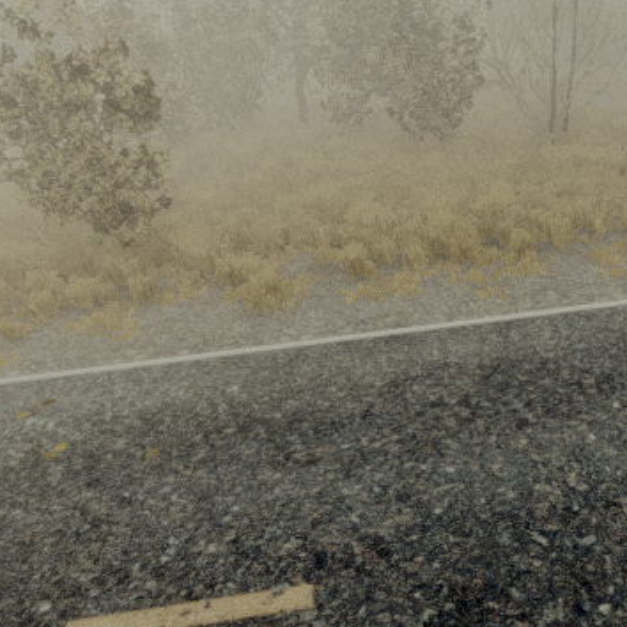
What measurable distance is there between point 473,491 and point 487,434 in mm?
697

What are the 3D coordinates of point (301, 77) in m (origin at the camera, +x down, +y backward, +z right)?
(-7.81, -21.37, -0.16)

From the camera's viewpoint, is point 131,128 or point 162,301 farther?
point 131,128

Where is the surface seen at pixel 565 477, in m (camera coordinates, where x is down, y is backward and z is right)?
(1.19, -3.80, 1.85)

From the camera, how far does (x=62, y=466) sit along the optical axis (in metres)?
5.10

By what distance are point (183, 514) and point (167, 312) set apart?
461 centimetres

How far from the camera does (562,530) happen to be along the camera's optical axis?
336 centimetres

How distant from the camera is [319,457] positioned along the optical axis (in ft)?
14.9

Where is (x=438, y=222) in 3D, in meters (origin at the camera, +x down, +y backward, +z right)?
(-1.40, -9.12, 2.01)

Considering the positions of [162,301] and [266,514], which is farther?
[162,301]

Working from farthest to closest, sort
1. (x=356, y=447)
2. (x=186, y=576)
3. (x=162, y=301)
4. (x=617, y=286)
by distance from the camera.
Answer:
1. (x=162, y=301)
2. (x=617, y=286)
3. (x=356, y=447)
4. (x=186, y=576)

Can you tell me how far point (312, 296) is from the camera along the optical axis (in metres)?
8.26

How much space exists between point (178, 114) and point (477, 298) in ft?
47.0

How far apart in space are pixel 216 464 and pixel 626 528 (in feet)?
10.4

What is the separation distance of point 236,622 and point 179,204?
11.6m

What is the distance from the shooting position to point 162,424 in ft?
18.0

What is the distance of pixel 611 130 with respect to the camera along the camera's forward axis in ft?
45.9

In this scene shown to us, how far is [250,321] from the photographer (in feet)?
25.7

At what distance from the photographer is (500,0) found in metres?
27.9

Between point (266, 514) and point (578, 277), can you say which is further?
point (578, 277)

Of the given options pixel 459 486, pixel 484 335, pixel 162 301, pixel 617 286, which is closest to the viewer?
pixel 459 486

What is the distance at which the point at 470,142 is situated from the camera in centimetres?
1506

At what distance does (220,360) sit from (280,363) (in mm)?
745
